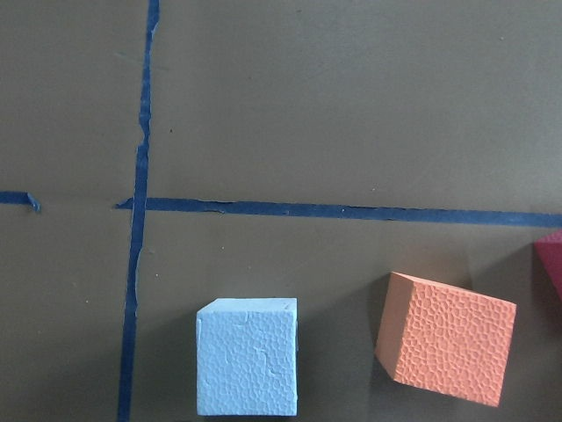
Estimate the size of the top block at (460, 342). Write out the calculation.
Actual size ≈ 7.8 cm
Endpoints: (381, 324), (507, 354)
Apparent size = √((507 - 381)² + (354 - 324)²) = 130 px
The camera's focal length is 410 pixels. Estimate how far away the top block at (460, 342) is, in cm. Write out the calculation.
Distance = focal length · actual size / apparent size = 410 · 7.8 / 130 = 24.6 cm
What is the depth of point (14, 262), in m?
0.312
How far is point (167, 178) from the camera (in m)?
0.310
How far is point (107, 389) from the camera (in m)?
0.302
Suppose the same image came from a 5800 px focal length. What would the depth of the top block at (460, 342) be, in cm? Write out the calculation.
Distance = focal length · actual size / apparent size = 5800 · 7.8 / 130 = 348.0 cm
